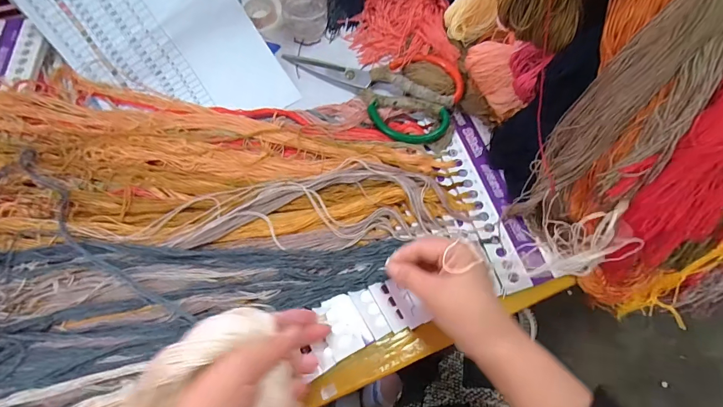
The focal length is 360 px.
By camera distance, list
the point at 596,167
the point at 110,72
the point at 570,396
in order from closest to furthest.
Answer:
1. the point at 570,396
2. the point at 596,167
3. the point at 110,72

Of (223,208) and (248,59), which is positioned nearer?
(223,208)

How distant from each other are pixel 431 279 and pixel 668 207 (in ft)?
0.64

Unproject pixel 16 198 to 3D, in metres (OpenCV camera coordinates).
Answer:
(-0.344, -0.005, 0.359)

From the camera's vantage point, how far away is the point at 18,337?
0.32 metres

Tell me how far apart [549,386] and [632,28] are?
250mm

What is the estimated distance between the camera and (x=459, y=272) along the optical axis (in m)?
0.26

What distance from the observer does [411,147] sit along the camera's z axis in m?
0.41

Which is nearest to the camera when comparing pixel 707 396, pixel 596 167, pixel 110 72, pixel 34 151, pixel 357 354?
pixel 596 167

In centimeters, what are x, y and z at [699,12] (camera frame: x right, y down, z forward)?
(21.2, -12.0, 22.6)

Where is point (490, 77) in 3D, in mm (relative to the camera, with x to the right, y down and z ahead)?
(129, -126, 361)

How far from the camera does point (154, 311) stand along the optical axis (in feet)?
1.09

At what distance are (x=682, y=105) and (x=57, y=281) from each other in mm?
523

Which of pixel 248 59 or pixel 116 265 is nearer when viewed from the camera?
pixel 116 265

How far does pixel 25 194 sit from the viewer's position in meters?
0.36

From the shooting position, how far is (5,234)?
0.34 m

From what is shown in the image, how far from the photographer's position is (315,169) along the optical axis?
15.20 inches

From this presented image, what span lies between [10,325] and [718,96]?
1.939 feet

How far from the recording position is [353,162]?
0.39 m

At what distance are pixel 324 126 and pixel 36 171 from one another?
30.1cm

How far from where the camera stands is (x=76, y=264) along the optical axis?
338mm

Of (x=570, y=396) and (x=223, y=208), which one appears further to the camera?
(x=223, y=208)

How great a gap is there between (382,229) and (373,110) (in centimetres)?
14.2
